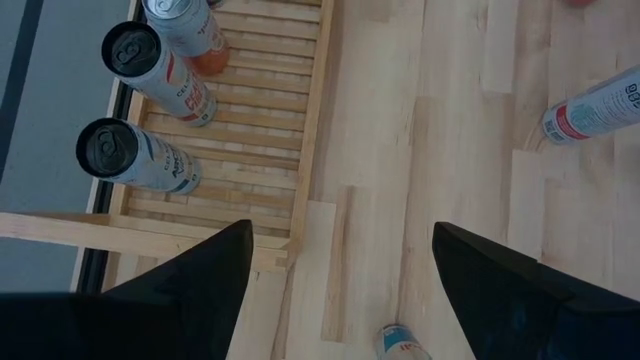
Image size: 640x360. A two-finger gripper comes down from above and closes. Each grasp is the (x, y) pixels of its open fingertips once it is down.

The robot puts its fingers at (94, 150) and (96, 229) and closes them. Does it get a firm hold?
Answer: No

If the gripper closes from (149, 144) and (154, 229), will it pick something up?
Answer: No

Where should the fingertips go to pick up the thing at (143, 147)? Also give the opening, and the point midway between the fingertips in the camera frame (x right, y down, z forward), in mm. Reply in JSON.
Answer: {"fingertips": [[111, 192], [143, 118]], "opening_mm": 77, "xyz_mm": [-187, -27, 310]}

